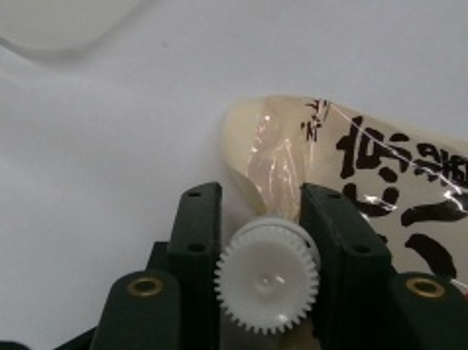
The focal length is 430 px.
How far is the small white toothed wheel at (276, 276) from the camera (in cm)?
8.2
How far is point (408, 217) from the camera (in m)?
0.102
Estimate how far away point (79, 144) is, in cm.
12.7
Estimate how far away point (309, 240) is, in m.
0.087
